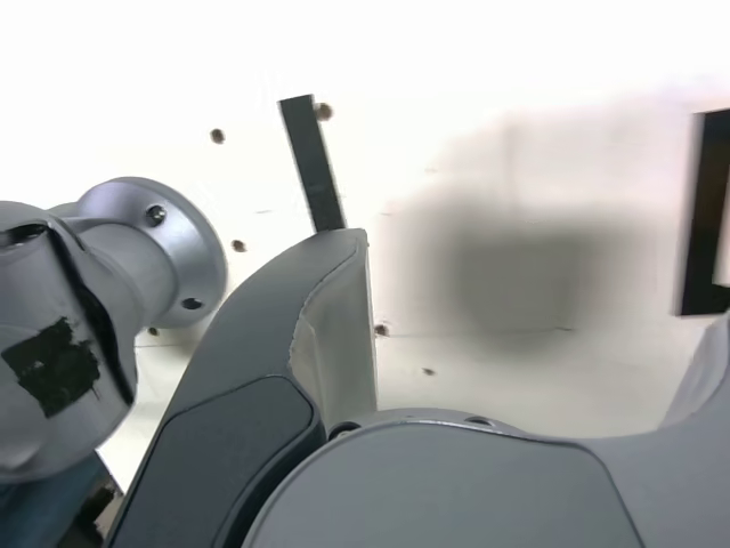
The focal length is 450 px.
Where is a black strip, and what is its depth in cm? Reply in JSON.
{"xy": [314, 170], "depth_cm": 24.4}
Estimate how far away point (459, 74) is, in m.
0.207
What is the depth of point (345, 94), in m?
0.222
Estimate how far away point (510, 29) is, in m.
0.194
